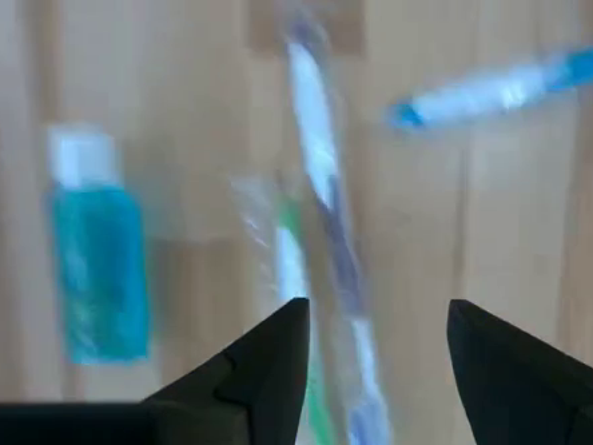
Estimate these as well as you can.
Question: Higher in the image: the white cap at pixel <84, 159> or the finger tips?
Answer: The white cap at pixel <84, 159>

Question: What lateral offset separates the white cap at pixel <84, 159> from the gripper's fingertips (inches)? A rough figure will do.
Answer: 4 in left

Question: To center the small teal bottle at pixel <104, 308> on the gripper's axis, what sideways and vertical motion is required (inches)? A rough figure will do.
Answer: 4 in left / 1 in down

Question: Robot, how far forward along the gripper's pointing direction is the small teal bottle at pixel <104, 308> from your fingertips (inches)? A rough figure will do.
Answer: 2 in

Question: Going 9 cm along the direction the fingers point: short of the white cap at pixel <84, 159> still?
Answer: No

